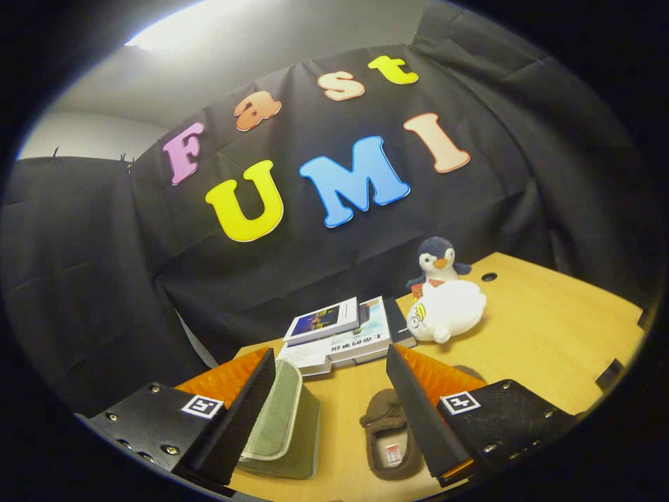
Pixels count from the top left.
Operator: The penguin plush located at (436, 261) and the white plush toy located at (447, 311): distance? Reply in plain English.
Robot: The distance of the penguin plush located at (436, 261) from the white plush toy located at (447, 311) is about 16.5 centimetres.
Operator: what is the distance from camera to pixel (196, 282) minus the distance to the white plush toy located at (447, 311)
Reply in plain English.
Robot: Measured from the camera, pixel (196, 282) sits behind the white plush toy located at (447, 311) by 47.1 centimetres.
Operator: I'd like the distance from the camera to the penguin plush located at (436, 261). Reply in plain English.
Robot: From the look of it, the penguin plush located at (436, 261) is 55.1 centimetres from the camera.
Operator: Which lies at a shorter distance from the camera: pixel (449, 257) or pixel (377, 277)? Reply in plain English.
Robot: From the camera's viewpoint, the closer of pixel (449, 257) and pixel (377, 277) is pixel (449, 257).
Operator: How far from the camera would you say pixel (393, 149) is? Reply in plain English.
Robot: Relative to the camera, pixel (393, 149) sits at a depth of 77.4 centimetres.
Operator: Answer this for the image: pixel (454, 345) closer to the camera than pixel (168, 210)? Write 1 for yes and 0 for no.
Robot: 1
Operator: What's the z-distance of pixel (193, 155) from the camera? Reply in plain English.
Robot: The distance between the camera and pixel (193, 155) comes out to 84.8 centimetres.
